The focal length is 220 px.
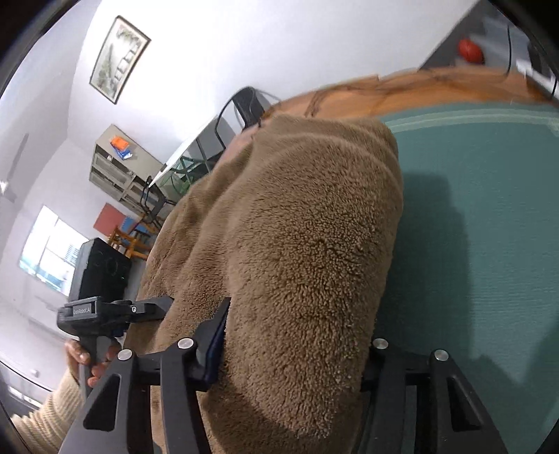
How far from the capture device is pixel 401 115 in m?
0.229

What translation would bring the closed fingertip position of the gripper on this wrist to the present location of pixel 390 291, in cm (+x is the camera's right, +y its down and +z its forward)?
(8.0, -0.3, 1.9)

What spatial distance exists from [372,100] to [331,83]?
1439 mm

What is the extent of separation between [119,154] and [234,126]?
1715 millimetres

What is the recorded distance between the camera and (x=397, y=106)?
0.817 feet

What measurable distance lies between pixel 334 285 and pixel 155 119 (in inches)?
110.42

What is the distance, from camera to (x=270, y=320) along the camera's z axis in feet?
0.228

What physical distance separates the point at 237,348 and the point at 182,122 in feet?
8.446

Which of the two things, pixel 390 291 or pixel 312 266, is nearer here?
pixel 312 266

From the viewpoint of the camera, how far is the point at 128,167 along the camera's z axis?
87.00 inches

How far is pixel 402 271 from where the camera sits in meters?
0.149

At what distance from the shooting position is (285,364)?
6.1cm

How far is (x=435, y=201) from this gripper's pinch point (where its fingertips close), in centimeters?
15.6

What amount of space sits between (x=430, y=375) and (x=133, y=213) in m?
4.294

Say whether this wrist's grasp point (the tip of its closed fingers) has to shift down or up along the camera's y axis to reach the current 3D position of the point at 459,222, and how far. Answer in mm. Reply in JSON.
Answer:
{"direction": "up", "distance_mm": 57}

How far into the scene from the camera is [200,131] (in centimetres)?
168.4

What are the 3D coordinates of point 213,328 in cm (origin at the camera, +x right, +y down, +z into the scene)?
(-2.9, 3.4, 8.2)

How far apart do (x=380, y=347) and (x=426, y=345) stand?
0.247 ft

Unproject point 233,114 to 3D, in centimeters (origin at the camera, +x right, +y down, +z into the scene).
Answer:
(-47.3, -126.0, 172.0)

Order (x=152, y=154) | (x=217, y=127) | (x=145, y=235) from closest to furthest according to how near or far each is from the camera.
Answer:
(x=217, y=127), (x=152, y=154), (x=145, y=235)

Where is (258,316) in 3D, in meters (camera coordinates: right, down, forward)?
(-0.009, 0.024, 0.072)

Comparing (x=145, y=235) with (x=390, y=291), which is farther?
(x=145, y=235)

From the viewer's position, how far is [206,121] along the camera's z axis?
6.114 ft

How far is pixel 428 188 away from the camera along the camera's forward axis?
0.539 feet

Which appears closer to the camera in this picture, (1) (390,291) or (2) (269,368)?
(2) (269,368)

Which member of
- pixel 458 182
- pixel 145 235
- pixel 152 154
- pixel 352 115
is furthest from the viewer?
pixel 145 235

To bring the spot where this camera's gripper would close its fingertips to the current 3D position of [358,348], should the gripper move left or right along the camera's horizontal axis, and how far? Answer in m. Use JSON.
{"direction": "right", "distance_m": 0.024}
